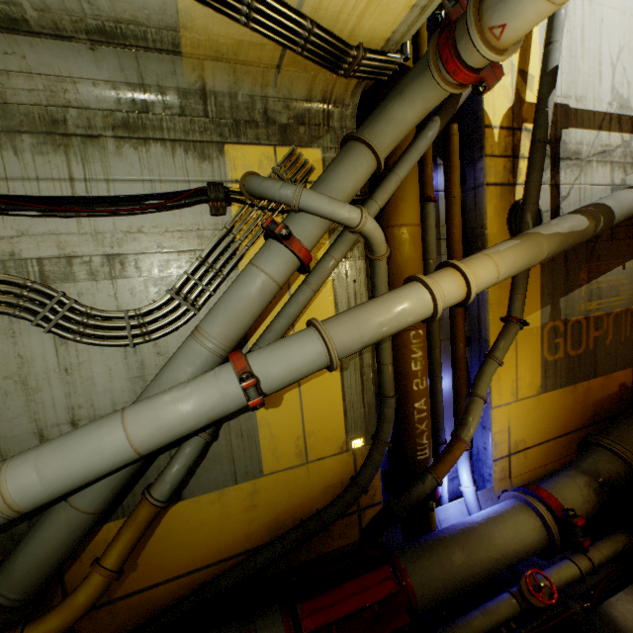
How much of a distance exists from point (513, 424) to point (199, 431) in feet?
19.2

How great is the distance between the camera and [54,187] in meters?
3.43

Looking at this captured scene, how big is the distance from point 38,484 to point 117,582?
2.43 meters

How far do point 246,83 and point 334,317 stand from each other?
3026 millimetres

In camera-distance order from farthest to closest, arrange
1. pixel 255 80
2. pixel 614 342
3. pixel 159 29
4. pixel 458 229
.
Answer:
pixel 614 342, pixel 458 229, pixel 255 80, pixel 159 29

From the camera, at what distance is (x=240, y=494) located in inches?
174

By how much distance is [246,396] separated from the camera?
299 cm

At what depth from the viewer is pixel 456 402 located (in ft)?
19.0

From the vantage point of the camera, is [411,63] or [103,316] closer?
[103,316]

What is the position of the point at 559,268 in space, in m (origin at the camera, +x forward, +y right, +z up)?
(6.23, 4.78, 0.94)

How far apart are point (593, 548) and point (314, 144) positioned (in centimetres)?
718

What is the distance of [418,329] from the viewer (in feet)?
16.1

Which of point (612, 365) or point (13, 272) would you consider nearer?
point (13, 272)

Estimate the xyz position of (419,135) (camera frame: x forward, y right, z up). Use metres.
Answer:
(4.51, 1.47, 2.58)

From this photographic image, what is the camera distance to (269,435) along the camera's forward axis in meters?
4.50

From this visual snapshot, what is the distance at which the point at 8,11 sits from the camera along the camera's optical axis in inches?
105

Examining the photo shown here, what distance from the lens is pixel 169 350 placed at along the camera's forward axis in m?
3.96

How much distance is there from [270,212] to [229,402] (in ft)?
8.10

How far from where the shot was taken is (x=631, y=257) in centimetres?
699

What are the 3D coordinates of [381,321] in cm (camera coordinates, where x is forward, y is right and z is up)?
(355, 73, -6)

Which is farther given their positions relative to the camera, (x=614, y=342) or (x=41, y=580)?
(x=614, y=342)

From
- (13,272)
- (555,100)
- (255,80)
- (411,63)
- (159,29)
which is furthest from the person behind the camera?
(555,100)

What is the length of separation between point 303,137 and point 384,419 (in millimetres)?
4230
